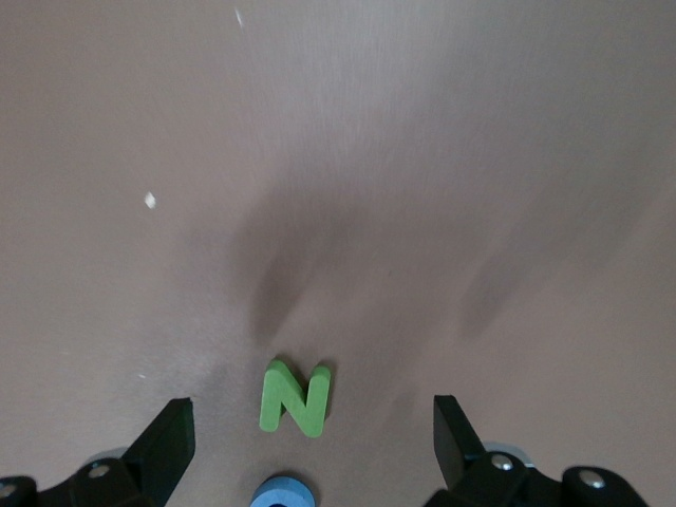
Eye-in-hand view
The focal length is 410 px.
the spot at (639,433) distance to camera: 19.4 cm.
the spot at (352,324) depth: 18.4 cm.
distance between the spot at (588,52) and the spot at (191,317): 20.0 cm.
depth reading for the spot at (141,232): 17.6 cm.
Distance (the spot at (22,203), the spot at (639,433)): 30.1 cm.
the spot at (495,180) camera range: 17.1 cm.
